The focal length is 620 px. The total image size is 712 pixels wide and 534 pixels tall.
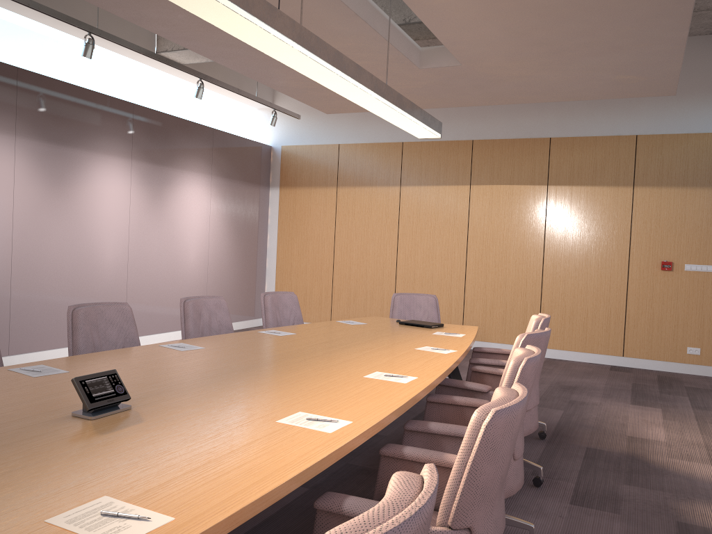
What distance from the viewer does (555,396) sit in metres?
6.19

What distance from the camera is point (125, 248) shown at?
7600 millimetres

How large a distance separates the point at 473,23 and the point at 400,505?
4207 millimetres

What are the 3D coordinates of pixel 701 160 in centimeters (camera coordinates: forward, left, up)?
(773, -433, 134)

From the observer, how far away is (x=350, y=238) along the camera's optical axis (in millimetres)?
9794

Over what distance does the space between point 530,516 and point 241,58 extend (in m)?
4.53

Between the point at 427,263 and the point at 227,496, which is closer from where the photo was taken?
the point at 227,496

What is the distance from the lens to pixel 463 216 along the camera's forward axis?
9022 millimetres

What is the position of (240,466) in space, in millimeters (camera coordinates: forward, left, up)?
(1770, 330, -574)

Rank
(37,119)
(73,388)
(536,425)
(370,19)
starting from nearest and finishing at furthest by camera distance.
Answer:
(73,388), (536,425), (370,19), (37,119)

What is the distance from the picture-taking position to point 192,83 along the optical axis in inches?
355

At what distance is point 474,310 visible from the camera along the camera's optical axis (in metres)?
8.96

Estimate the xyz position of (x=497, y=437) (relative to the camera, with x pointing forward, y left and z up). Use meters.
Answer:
(1.80, -0.41, -0.50)

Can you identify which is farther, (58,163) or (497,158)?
(497,158)

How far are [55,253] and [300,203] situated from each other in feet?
14.1

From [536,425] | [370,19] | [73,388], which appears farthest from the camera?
[370,19]

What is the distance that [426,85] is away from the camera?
632cm

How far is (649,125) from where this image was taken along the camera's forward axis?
26.2 ft

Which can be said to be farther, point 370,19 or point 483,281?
point 483,281

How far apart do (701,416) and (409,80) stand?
421 centimetres

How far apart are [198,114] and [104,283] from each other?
124 inches

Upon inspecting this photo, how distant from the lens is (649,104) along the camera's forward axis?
7.98m

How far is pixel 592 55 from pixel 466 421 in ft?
11.5
